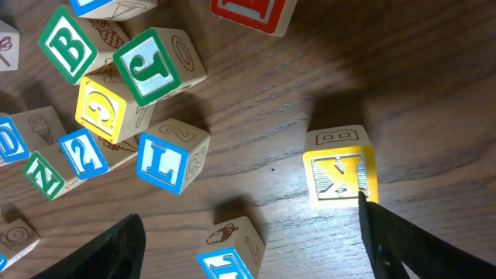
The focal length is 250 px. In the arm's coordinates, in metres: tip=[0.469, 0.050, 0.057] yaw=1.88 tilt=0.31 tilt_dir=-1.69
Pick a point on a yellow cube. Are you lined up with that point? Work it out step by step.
Yellow cube: at (340, 174)
Where the gripper would land: (275, 165)
Error right in the image ≈ 0.034 m
Error up in the image ≈ 0.012 m (measured parallel to the ground, though from here the point appears below the landing spot)
Image right, in the arm's axes = (cos(yaw), sin(yaw)) = (cos(1.88), sin(1.88)) = (-0.304, 0.953)
Image up, in the arm's axes = (-sin(yaw), cos(yaw)) = (-0.953, -0.304)
Move = error right · image right + error up · image up = 0.034 · (-0.304, 0.953) + 0.012 · (-0.953, -0.304) = (-0.022, 0.029) m
New position = tip + move = (0.469, 0.050) + (-0.022, 0.029) = (0.447, 0.079) m
Distance to move = √((-0.022)² + 0.029²) = 0.036 m
Lined up (within 0.02 m)? 0.036 ≥ 0.02, so no
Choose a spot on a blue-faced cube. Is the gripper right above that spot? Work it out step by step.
Blue-faced cube: at (232, 248)
Where the gripper would land: (275, 165)
Error right in the image ≈ -0.019 m
Error up in the image ≈ -0.043 m
Image right, in the arm's axes = (cos(yaw), sin(yaw)) = (cos(1.88), sin(1.88)) = (-0.304, 0.953)
Image up, in the arm's axes = (-sin(yaw), cos(yaw)) = (-0.953, -0.304)
Move = error right · image right + error up · image up = -0.019 · (-0.304, 0.953) + (-0.043) · (-0.953, -0.304) = (0.047, -0.005) m
New position = tip + move = (0.469, 0.050) + (0.047, -0.005) = (0.516, 0.045) m
Distance to move = √(0.047² + (-0.005)²) = 0.047 m
Lined up (within 0.02 m)? 0.047 ≥ 0.02, so no
